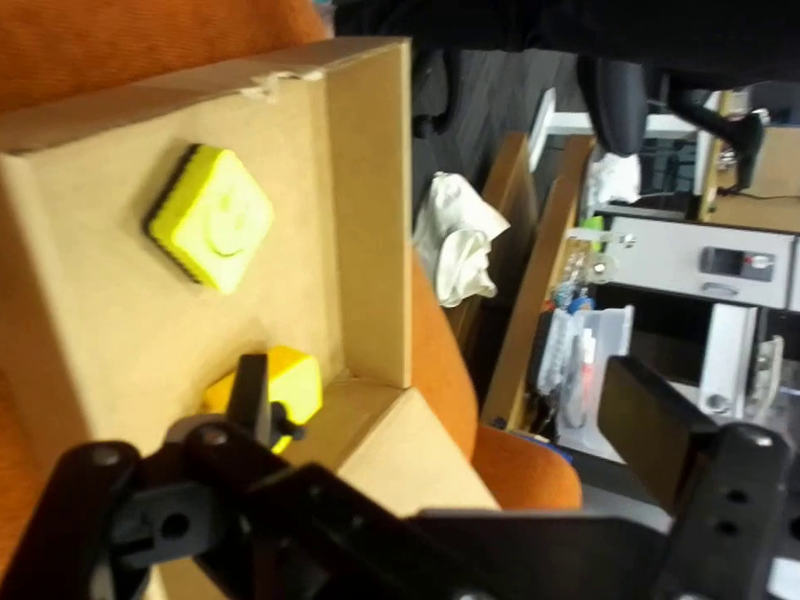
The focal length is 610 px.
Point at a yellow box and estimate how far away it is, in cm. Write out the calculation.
Location: (221, 222)
Endpoints: (182, 267), (244, 166)
Size in the image = √((244 − 182)² + (267 − 166)²) = 119 px
Actual size ≈ 5.5 cm
Depth = focal length × actual size ÷ size in the image = 610 × 5.5 ÷ 119 = 28.2 cm
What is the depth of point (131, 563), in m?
0.11
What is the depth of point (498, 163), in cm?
214.0
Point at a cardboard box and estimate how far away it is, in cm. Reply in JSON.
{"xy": [367, 208], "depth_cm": 38.6}
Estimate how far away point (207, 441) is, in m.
0.11
